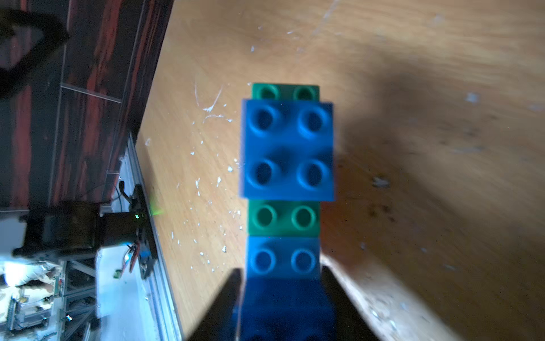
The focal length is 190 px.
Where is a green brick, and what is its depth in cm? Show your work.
Location: (264, 91)
Edges: (252, 91), (319, 93)
Size in pixels = √((319 - 252)² + (93 - 91)²) = 67 px
Physical size ≈ 3.1 cm
Depth = focal length × physical size / size in pixels = 190 × 3.1 / 67 = 8.8 cm
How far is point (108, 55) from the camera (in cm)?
46.9
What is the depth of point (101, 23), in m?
0.43
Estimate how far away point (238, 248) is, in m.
0.20
